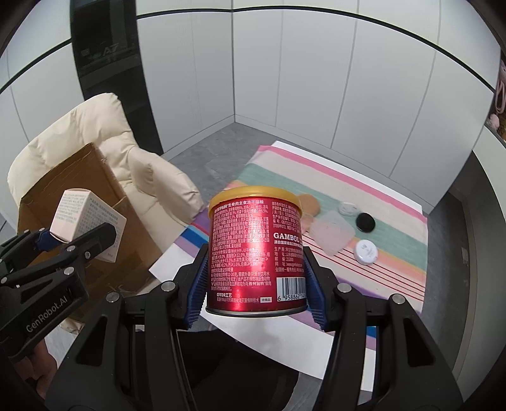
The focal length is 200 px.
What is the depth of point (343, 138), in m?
1.175
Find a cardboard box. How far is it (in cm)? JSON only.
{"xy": [87, 170], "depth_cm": 37.2}
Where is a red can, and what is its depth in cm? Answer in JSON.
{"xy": [257, 277], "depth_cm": 7.8}
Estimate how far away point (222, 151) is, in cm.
138.5
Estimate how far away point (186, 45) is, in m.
0.901
